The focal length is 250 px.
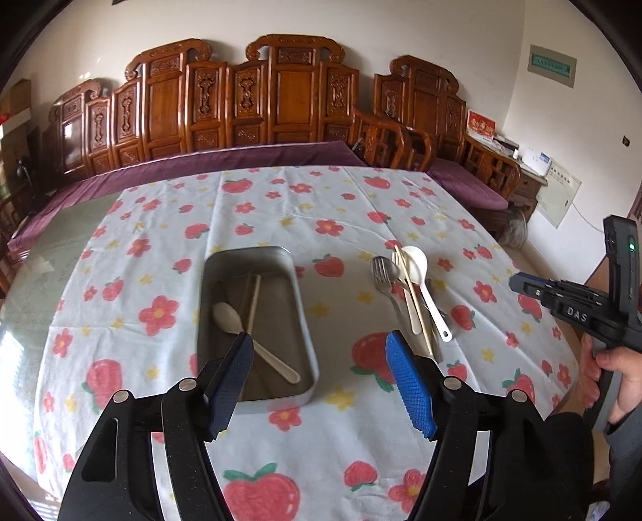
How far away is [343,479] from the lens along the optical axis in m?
0.188

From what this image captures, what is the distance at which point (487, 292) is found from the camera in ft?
1.308

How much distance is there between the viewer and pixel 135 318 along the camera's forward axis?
286 millimetres

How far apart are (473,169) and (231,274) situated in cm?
161.3

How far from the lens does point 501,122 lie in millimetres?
1322

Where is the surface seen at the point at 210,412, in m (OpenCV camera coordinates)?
(-0.035, 0.045, 0.064)

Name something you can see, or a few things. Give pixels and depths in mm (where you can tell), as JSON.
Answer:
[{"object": "beige spoon", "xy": [228, 314], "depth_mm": 294}, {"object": "white spoon", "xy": [417, 265], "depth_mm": 401}, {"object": "metal fork", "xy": [381, 273], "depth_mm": 389}, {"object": "metal tray", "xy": [306, 320]}, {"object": "chopstick", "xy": [413, 297], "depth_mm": 350}]

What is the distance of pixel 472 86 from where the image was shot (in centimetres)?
111.8

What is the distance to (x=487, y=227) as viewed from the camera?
1.102m

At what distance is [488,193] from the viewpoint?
1.018 metres

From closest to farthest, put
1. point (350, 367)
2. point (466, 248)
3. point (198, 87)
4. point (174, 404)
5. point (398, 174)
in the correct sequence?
point (174, 404) < point (350, 367) < point (466, 248) < point (398, 174) < point (198, 87)

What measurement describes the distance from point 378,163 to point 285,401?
101.9 cm

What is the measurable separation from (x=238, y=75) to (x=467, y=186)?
1.283 m

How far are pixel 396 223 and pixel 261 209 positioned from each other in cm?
29.2

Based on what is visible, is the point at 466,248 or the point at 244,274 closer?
the point at 244,274

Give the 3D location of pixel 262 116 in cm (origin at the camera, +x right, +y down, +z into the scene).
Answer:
(-30.0, -80.8, 106.1)

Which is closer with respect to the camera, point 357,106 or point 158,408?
point 158,408

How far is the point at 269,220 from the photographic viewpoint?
47.6 cm
